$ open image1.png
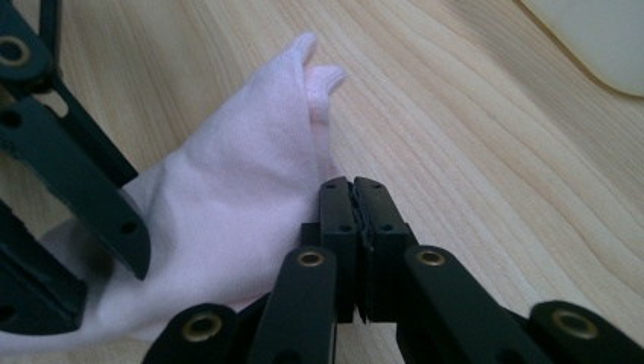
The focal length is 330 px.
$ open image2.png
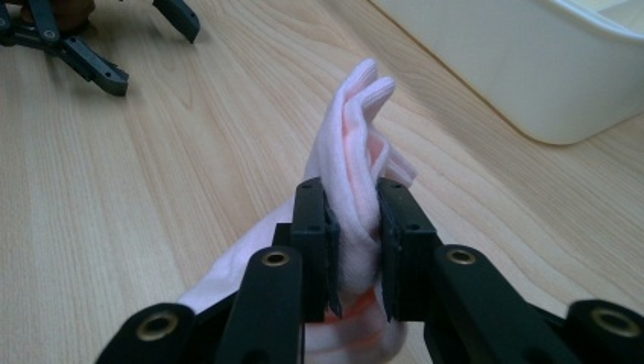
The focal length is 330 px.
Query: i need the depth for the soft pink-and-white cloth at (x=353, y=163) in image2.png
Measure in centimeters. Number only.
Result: 9.2
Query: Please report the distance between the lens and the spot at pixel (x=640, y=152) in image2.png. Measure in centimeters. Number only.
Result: 20.1
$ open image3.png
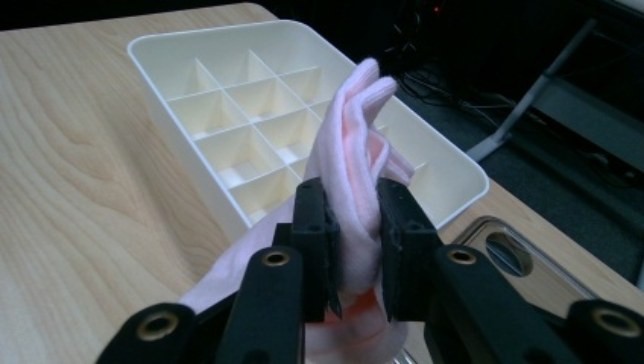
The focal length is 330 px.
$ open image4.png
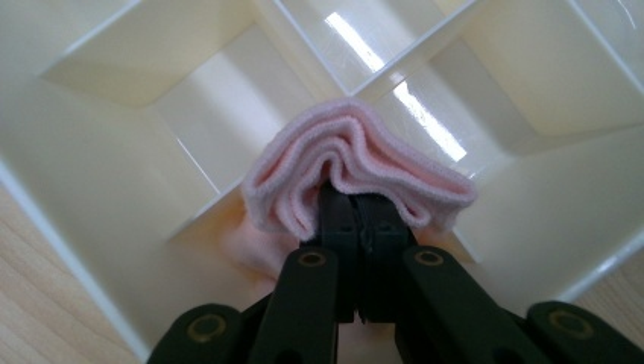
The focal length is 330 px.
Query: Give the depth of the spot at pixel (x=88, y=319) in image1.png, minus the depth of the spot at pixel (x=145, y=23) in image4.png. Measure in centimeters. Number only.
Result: -2.5
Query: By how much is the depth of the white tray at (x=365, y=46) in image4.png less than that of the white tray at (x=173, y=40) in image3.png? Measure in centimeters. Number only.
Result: 18.4
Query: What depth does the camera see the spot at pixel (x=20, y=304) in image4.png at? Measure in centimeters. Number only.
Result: 13.9
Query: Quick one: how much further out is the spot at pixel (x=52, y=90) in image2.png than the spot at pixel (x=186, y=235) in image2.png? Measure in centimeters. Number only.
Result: 7.1
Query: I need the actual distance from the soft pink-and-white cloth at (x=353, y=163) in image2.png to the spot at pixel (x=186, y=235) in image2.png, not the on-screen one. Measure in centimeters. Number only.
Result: 12.0
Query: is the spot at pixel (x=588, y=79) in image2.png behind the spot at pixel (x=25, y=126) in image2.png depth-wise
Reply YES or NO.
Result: NO.
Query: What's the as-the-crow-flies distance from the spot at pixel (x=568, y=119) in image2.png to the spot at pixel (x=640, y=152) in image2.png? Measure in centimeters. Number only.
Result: 6.2
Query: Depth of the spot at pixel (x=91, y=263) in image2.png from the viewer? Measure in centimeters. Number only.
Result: 16.6
